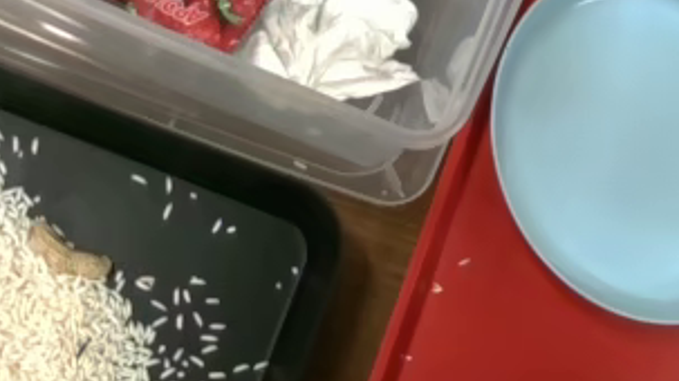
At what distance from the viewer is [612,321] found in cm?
34.4

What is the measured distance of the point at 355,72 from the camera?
1.078 ft

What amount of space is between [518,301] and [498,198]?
0.166 ft

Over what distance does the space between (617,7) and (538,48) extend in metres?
0.053

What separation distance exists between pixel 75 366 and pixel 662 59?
1.041 ft

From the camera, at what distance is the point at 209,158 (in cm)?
31.0

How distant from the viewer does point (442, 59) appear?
0.326 meters

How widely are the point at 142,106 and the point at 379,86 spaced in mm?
102

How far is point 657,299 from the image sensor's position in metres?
0.347

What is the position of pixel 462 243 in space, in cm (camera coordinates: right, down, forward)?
(5.9, 2.5, 34.0)

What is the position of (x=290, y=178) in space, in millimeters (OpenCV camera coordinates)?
(-19, -5, 301)

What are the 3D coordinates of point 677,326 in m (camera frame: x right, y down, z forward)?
(0.173, 0.069, 0.349)

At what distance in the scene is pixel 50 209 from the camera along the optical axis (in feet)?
1.038

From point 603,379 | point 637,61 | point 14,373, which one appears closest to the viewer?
point 14,373

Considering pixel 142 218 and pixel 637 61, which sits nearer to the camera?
pixel 142 218

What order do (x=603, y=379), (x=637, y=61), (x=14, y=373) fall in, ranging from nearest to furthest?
(x=14, y=373) → (x=603, y=379) → (x=637, y=61)

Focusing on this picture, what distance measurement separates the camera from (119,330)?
12.23 inches

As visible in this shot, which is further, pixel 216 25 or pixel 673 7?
pixel 673 7

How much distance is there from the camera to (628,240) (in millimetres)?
351

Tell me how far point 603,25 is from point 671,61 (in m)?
0.042

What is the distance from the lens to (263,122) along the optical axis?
0.314 metres

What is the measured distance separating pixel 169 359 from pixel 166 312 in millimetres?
20

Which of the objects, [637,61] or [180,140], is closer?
[180,140]
